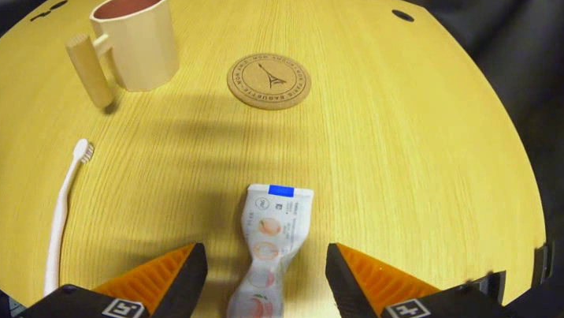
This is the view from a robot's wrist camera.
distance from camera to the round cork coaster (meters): 0.27
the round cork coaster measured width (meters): 0.09
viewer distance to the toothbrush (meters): 0.18
